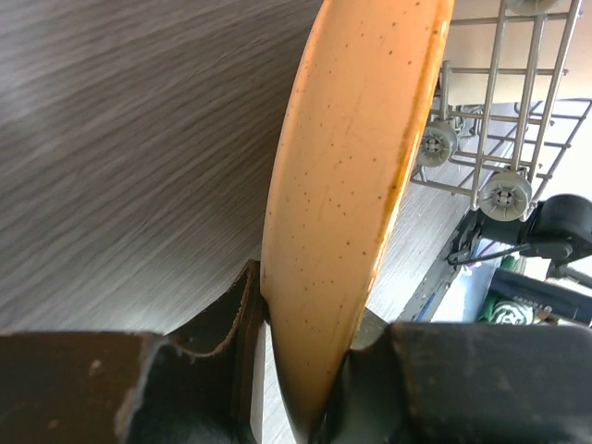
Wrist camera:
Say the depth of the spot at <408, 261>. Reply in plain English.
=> The spot at <408, 261> sits about 37.5 centimetres away.
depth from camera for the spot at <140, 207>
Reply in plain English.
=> 12.8 centimetres from the camera.
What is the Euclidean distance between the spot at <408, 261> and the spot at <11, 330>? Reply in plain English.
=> Close to 33.4 centimetres.
